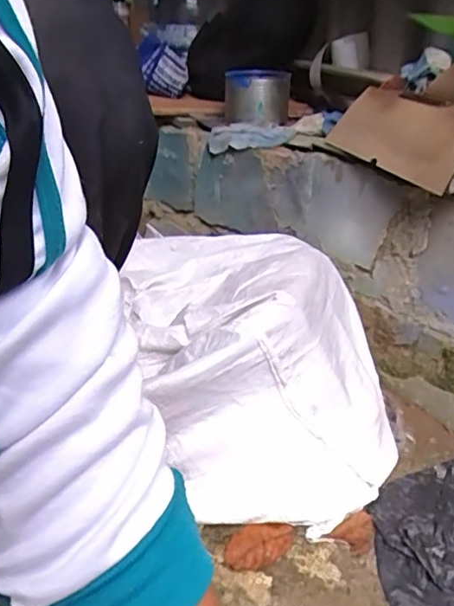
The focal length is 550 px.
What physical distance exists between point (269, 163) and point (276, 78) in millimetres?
242

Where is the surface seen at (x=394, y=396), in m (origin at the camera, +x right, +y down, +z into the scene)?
(0.294, 0.162, 0.975)

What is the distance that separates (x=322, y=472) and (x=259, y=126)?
781 millimetres

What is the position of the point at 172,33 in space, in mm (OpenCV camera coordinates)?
(-167, -825, 1665)

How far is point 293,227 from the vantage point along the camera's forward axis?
3.727 feet

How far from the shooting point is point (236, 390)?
0.758 m

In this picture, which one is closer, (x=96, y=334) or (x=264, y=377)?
(x=96, y=334)

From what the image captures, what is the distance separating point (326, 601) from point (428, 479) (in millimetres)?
263

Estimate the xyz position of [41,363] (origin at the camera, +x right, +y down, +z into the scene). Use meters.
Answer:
(-0.063, 0.020, 0.186)

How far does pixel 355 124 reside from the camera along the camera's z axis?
1.014 meters

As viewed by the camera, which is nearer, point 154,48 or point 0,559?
point 0,559

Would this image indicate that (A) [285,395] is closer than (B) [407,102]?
Yes

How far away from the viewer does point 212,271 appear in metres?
1.035

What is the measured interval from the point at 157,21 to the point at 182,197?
0.748 meters

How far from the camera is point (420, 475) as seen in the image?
820 mm

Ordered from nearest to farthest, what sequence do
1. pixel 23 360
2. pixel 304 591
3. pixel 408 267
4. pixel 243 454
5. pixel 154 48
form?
pixel 23 360 < pixel 304 591 < pixel 243 454 < pixel 408 267 < pixel 154 48

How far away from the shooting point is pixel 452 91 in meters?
0.961

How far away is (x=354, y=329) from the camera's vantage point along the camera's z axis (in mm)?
958

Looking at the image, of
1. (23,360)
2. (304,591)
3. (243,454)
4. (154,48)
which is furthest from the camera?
(154,48)

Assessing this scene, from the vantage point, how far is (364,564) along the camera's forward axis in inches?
27.07

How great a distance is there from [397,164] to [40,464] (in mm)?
772

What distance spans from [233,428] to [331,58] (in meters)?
1.098

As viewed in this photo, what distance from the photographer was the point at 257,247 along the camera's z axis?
103.3 centimetres
